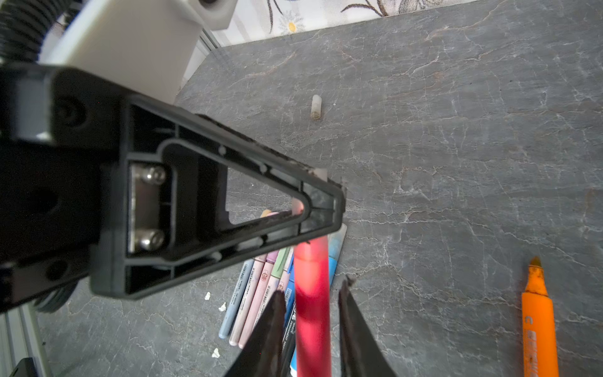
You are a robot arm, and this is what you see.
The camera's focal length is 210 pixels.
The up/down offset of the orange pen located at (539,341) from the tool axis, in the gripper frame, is 6.0 cm down.
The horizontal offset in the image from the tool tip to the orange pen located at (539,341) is 15.1 cm to the right.
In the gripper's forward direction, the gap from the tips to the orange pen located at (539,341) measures 1.9 cm.
